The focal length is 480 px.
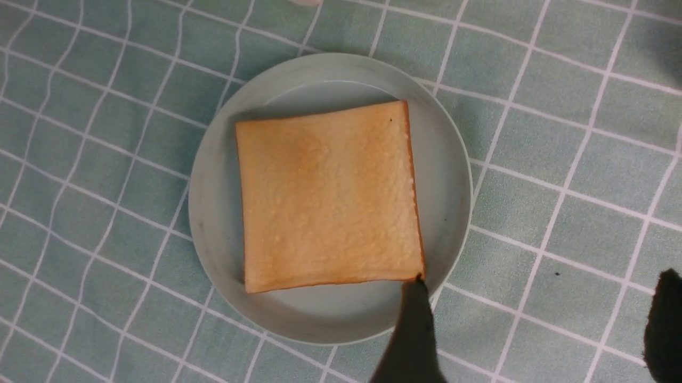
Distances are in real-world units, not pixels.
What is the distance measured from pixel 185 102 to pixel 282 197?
4.94 inches

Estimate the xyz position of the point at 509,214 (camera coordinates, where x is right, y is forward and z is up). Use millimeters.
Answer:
(97, 298, -9)

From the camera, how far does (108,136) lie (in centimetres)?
37.4

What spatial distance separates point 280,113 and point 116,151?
139 mm

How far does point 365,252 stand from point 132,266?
7.18 inches

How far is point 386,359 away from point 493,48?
267 millimetres

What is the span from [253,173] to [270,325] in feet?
0.327

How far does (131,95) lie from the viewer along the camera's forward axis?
0.373 m

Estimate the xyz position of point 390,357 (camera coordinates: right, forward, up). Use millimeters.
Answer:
(7, 87, -28)

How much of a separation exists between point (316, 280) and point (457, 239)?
9.1 centimetres

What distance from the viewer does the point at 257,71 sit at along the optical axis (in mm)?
346

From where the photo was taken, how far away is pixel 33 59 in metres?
0.396

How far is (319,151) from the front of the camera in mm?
305

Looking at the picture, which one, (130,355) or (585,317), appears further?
(130,355)

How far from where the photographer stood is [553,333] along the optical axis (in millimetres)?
286

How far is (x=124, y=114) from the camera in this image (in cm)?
37.3

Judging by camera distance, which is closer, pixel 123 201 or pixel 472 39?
pixel 472 39

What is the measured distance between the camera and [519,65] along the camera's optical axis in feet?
0.995

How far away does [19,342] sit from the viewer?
14.83 inches

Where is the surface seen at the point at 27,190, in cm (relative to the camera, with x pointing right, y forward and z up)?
(-25.8, 38.7, 0.8)
